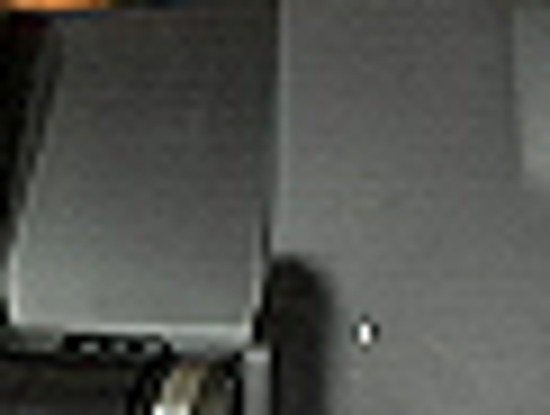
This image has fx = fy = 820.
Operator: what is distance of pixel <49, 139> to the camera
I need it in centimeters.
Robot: 52.9
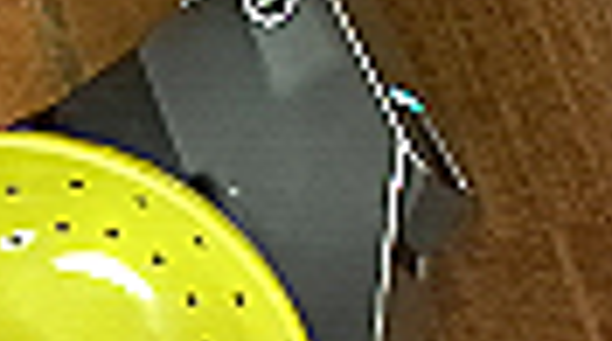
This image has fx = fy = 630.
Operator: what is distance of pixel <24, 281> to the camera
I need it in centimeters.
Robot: 14.9
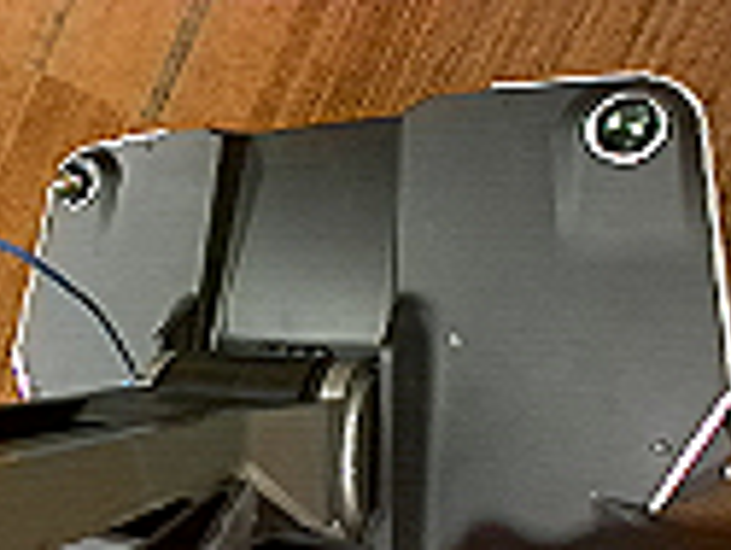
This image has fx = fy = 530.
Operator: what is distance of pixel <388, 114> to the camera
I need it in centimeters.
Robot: 76.1
